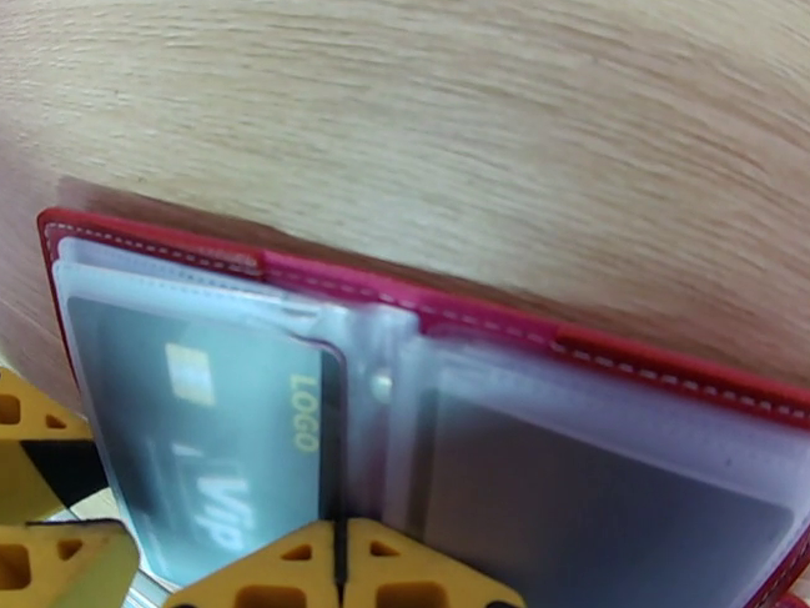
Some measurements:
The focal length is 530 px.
Prompt: camera to the black credit card at pixel (219, 417) distance pls
(in cm) Return JSON.
Response: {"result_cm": 8.7}

Prompt: camera to the wallet at pixel (267, 391) distance pls
(in cm) Return JSON.
Response: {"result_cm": 8.1}

Prompt: The black credit card at pixel (219, 417) sits on which side of the fingers, left or right? Return JSON.
Response: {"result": "left"}

Prompt: vertical gripper-frame offset to the wallet at pixel (267, 391)? (in cm) Return JSON. Use signs: + is up.
Response: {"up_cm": 3.2}

Prompt: Align with the wallet at pixel (267, 391): left or right? Return JSON.
Response: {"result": "left"}

